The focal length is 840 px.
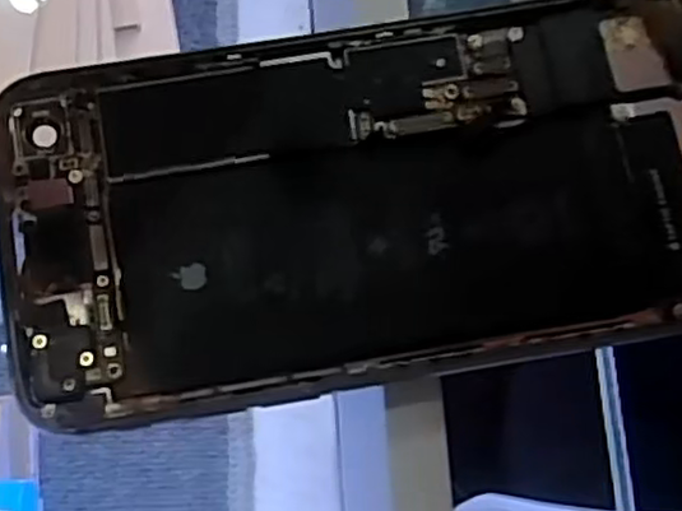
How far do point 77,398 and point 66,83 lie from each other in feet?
0.196

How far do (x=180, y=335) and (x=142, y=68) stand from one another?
52mm

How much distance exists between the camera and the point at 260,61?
0.528 feet

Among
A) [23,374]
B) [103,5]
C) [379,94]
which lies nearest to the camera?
[23,374]

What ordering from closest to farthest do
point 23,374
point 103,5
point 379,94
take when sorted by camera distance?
point 23,374
point 379,94
point 103,5

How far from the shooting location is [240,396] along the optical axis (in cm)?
14.3

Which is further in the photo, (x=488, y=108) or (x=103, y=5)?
(x=103, y=5)

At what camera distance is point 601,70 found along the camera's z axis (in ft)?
0.552

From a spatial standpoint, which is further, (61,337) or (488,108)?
(488,108)

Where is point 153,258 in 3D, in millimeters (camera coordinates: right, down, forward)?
(-34, 0, 149)

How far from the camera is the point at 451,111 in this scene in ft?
0.538

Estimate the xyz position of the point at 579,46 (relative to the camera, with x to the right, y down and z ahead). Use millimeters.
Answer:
(45, -40, 170)

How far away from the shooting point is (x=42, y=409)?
139 millimetres

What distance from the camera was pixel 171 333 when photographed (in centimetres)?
14.4

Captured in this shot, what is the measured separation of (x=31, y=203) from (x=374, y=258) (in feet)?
0.209

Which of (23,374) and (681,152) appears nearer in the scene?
(23,374)

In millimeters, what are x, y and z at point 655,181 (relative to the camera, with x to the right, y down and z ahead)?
(57, -13, 163)

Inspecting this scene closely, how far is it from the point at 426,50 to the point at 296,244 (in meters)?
0.046

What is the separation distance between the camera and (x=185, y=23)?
46.9 centimetres

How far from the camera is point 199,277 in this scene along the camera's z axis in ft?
0.489

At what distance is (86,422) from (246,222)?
0.148 ft

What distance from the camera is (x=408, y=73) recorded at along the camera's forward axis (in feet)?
0.538
